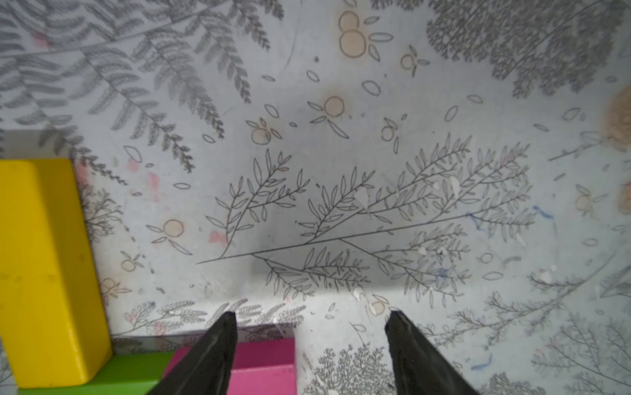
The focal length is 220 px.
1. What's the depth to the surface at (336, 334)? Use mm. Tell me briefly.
Depth: 118 millimeters.
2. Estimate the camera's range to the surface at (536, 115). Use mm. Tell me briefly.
Looks like 104 millimeters.
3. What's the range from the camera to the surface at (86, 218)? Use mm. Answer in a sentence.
It's roughly 97 millimeters from the lens.
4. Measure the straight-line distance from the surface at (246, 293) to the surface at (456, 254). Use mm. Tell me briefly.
Looks like 109 millimeters.
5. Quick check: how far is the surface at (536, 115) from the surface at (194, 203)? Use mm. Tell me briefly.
About 163 millimeters.
